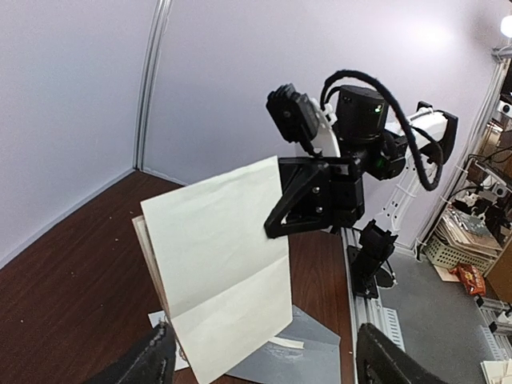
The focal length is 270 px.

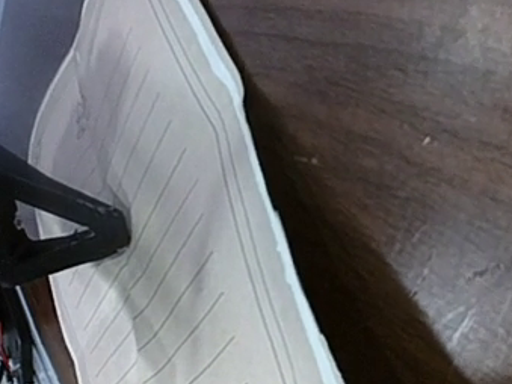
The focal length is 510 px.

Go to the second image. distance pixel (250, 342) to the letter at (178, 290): 4.1 cm
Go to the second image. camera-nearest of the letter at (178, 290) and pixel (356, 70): Pixel (356, 70)
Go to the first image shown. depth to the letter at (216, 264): 18.7 cm
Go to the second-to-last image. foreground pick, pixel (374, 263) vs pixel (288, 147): Pixel (374, 263)
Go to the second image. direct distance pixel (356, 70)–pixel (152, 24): 9.7 cm
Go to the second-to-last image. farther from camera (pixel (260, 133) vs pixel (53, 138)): Pixel (260, 133)
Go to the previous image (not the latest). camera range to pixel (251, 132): 77.9 cm
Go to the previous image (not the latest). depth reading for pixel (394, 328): 50.8 cm
